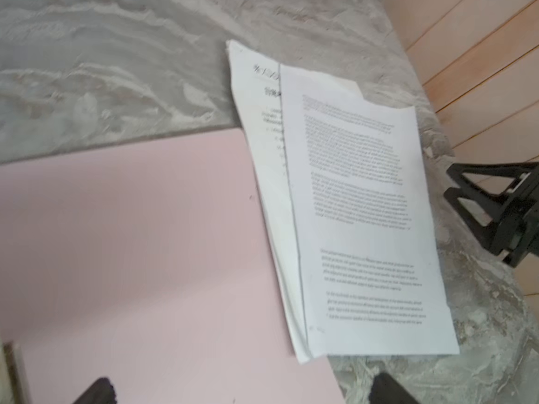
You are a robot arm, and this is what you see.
sideways offset of the sheet at <376, 308> from fingertips: Right by 142mm.
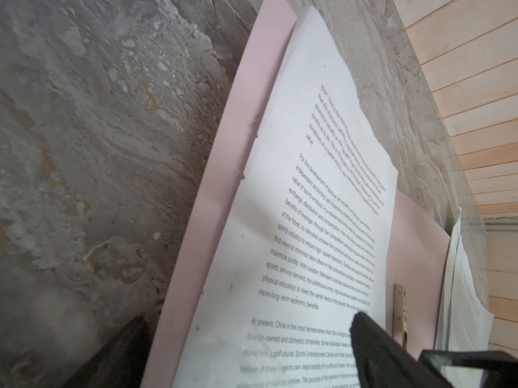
sideways offset of the sheet at <298, 268> from fingertips: Right by 30mm.
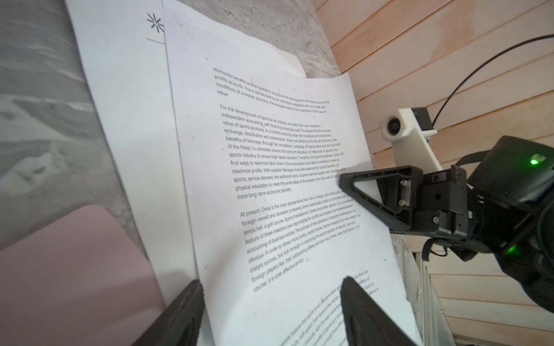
sideways offset of the pink cover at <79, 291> from fingertips: Left by 69mm.
